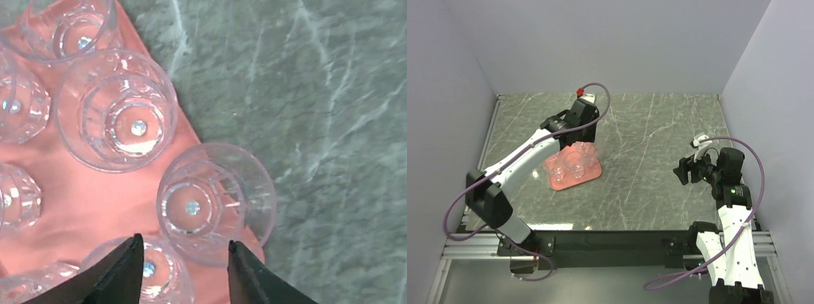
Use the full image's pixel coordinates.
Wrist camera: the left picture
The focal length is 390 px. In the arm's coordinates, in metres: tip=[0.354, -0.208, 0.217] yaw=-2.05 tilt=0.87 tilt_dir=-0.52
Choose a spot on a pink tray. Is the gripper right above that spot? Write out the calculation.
Pink tray: pixel (85, 214)
Spot straight below the gripper: (183, 219)
Gap right in the image ≈ -0.087 m
Gap up in the image ≈ 0.003 m
Image right, in the arm's axes = (cos(yaw), sin(yaw)) = (cos(-2.05), sin(-2.05)) = (-0.461, -0.887)
Image up, in the arm's axes = (-sin(yaw), cos(yaw)) = (0.887, -0.461)
Move = gap right × image right + gap up × image up = -0.087 × (-0.461, -0.887) + 0.003 × (0.887, -0.461) = (0.043, 0.076) m
Target = tip + move = (0.354, -0.208) + (0.043, 0.076) = (0.397, -0.132) m
Length of the move = √(0.043² + 0.076²) = 0.087 m
Lined up (within 0.02 m)? 0.087 ≥ 0.02, so no
